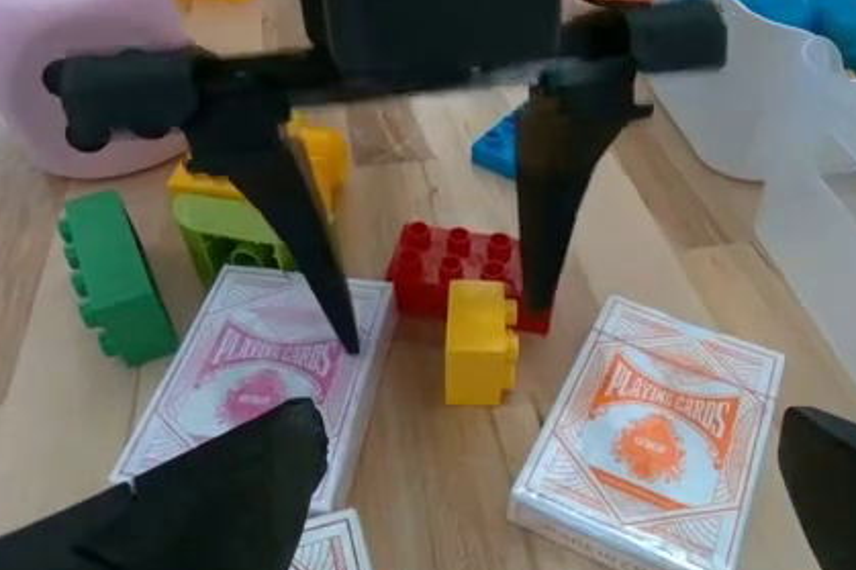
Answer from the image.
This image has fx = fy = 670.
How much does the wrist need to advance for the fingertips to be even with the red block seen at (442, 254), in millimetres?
156 millimetres
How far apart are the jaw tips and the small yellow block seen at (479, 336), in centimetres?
11 centimetres
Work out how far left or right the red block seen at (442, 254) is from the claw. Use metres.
0.03 metres left
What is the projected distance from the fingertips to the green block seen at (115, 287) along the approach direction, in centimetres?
12 centimetres
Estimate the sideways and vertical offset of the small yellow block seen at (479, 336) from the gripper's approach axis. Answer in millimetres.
15 millimetres left; 26 millimetres down
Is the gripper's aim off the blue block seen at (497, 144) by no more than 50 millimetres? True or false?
true
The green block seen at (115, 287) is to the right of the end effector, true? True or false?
false
